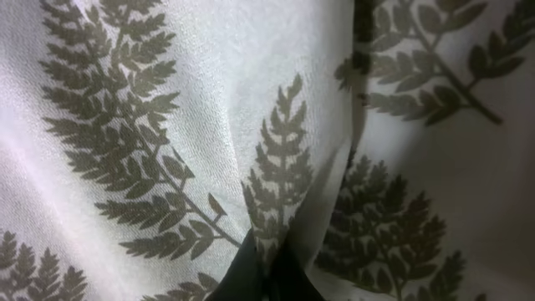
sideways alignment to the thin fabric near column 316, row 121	1.3 centimeters right
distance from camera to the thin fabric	6.7 centimeters
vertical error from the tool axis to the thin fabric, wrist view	5.0 centimeters up
